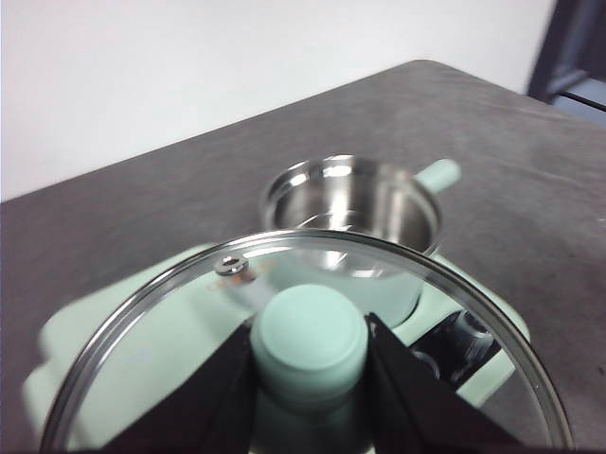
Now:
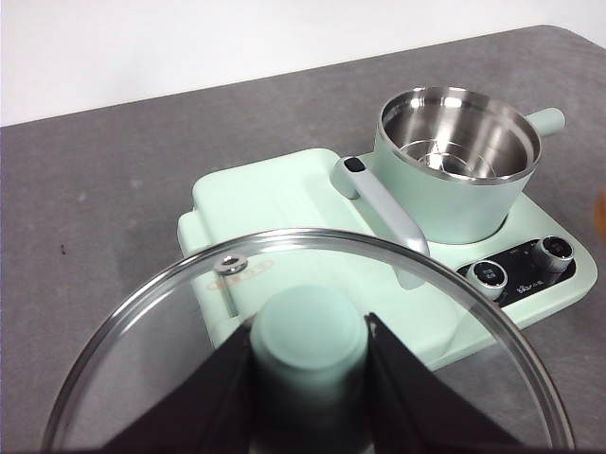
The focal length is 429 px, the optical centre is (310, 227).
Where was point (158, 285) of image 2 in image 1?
moved
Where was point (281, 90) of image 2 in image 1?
[160, 167]
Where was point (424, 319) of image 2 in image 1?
out of view
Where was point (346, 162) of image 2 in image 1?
hidden
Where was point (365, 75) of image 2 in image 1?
[251, 137]
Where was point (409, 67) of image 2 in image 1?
[296, 122]
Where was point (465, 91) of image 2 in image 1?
[351, 157]
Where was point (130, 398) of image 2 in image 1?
out of view
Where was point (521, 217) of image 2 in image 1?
hidden
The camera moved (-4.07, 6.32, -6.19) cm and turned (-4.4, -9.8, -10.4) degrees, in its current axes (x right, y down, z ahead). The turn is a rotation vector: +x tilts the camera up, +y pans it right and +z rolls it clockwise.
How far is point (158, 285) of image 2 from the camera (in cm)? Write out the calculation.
Match in image 1: it moved, so can't triangulate
Depth by eye: about 17.1 cm
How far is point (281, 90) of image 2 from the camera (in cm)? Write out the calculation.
Match in image 1: (160, 167)
Lens distortion: small
Without the rotation = (160, 167) rotated by (4.4, 9.8, 10.4) degrees = (252, 117)
Shift in x = 252 - 281 = -29 px
Pixels from centre = 252 - 310 = -58 px
Depth = (focal length * move right - pixels from centre * move ahead) / shift = (429 * (-4.07) - (-58) * (-6.19)) / (-29) = (-1746.03 - 359.02) / (-29) = -2105.05 / (-29) = 72.6 cm
